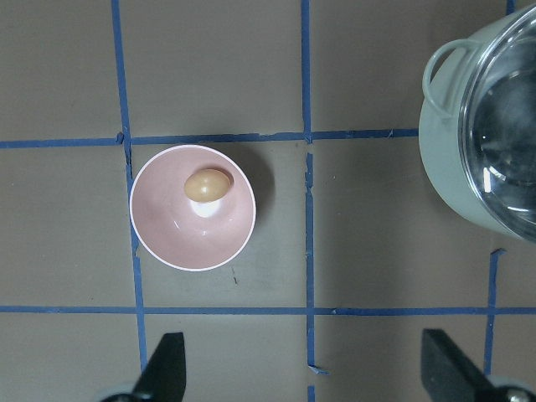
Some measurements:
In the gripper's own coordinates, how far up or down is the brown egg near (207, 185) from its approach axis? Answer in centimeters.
4.4 centimeters up
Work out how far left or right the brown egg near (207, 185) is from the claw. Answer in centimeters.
9.1 centimeters left
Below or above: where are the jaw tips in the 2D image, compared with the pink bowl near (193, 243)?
below
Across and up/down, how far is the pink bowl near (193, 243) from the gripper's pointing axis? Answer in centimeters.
11.3 centimeters left and 3.2 centimeters down
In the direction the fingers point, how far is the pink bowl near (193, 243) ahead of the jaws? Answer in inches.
13.4 inches
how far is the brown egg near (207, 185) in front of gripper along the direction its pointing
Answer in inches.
12.9 inches
